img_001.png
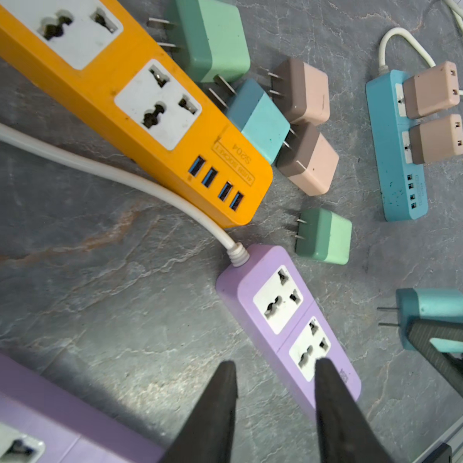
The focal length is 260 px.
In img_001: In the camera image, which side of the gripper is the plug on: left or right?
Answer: right
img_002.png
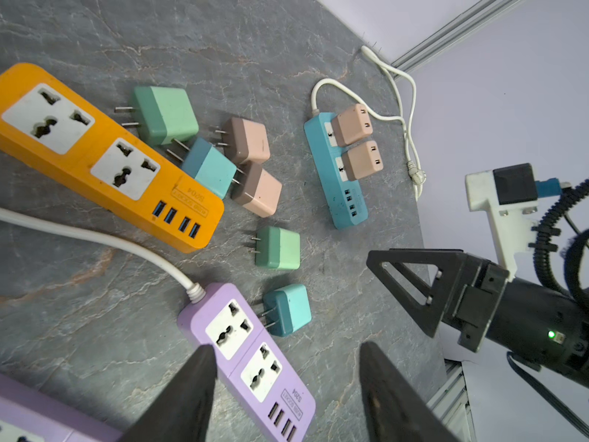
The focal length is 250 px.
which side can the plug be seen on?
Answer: left
